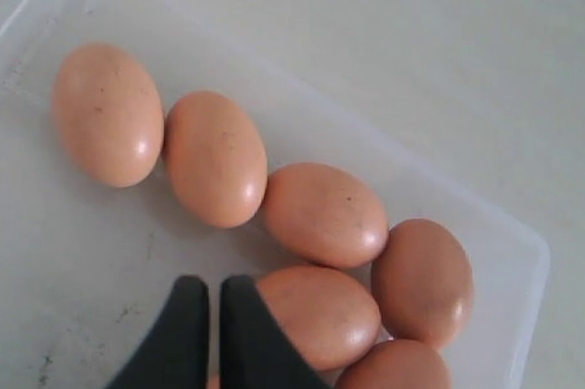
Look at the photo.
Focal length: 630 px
- depth from camera for the brown egg at pixel column 108, row 115
- Around 9 inches
